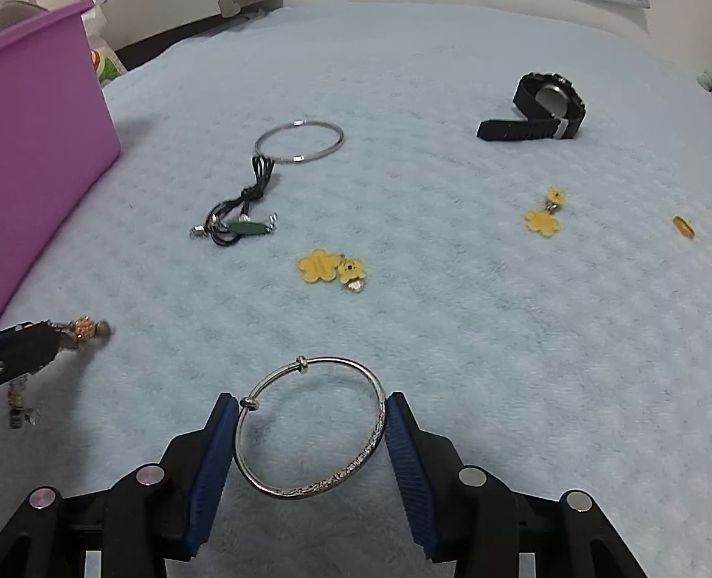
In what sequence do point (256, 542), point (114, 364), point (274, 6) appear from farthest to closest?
point (274, 6), point (114, 364), point (256, 542)

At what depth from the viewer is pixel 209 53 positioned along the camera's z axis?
0.63m

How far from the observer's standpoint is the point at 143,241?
0.22 metres

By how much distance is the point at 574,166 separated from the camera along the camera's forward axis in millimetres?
242

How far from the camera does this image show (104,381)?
0.15 meters

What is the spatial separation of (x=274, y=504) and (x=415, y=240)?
0.14m

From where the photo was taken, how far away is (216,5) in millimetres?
721

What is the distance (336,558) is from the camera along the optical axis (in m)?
0.10

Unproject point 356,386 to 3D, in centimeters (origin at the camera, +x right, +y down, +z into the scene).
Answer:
(0.1, 3.8, 14.3)

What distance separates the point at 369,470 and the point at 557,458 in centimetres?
7.3

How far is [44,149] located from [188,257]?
191mm

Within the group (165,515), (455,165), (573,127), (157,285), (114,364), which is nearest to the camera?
(165,515)

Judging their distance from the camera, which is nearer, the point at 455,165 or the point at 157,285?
the point at 157,285

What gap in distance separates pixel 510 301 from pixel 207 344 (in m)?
0.14

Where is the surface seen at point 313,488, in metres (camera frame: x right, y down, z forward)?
(-0.013, 0.068, 0.114)

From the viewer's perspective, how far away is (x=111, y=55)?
0.71 m

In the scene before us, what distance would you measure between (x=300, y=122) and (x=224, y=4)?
779mm

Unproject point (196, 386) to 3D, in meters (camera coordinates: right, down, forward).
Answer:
(-0.068, 0.041, 0.146)

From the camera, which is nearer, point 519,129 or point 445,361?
point 445,361

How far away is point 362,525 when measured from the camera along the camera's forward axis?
108 millimetres

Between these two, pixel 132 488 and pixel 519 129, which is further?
pixel 519 129

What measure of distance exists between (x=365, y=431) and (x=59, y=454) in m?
0.14

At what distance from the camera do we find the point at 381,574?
0.314 ft
